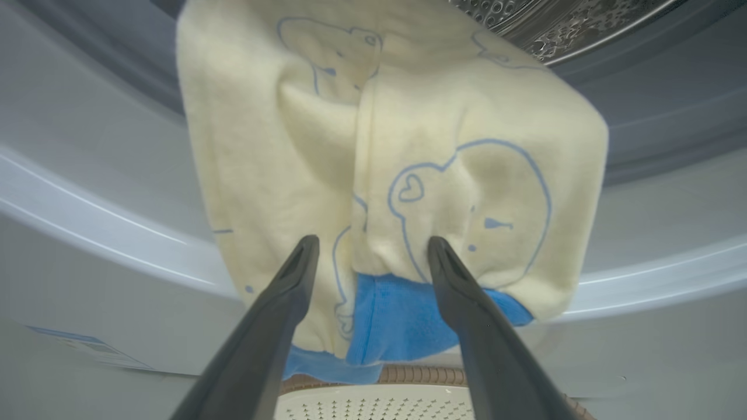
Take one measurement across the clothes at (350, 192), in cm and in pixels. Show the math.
True span ≈ 13.2 cm
Edges: (202, 192), (600, 192)
Apparent span = 600 − 202 = 398 px
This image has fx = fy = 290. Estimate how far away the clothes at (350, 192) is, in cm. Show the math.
Depth = focal length × true span / apparent span = 290 × 13.2 / 398 = 9.6 cm
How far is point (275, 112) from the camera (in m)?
0.085
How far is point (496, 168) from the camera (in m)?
0.093
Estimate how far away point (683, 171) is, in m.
0.097
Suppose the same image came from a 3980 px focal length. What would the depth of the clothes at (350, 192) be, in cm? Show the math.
Depth = focal length × true span / apparent span = 3980 × 13.2 / 398 = 132.0 cm
